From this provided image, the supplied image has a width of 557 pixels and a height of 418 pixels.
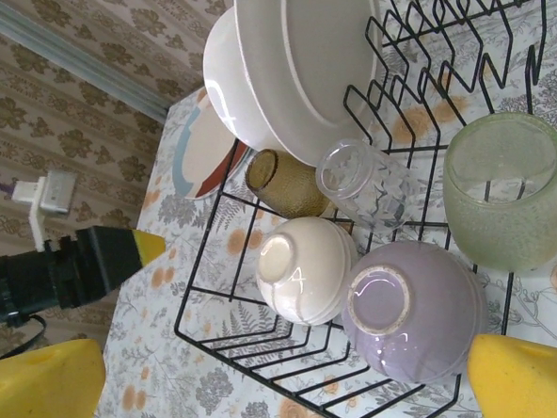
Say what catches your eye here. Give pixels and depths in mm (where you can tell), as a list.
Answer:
- pale-green cup (508, 190): 188 mm
- clear glass (364, 182)
- lilac bowl (409, 309): 248 mm

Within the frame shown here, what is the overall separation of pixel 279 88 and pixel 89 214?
68.3cm

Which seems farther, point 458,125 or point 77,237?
point 458,125

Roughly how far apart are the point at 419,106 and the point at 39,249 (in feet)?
1.345

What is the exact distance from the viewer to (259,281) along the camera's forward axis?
0.377 meters

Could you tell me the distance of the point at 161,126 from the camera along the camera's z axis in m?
0.986

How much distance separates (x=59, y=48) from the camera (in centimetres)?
80.0

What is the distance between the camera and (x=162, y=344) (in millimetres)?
593

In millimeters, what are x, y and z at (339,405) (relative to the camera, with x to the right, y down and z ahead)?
(59, 191, 353)

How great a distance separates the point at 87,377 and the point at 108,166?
86.8 centimetres

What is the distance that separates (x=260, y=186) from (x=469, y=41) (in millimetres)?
275

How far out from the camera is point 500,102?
1.141 feet

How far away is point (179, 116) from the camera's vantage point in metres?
0.861

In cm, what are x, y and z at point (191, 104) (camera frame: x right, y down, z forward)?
(-19.7, -23.6, 83.7)

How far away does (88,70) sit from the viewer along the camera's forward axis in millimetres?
843

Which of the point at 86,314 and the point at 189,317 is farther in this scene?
the point at 86,314

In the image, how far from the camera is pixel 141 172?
92.6 cm

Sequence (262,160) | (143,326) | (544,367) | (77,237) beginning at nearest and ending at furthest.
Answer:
(544,367) → (77,237) → (262,160) → (143,326)
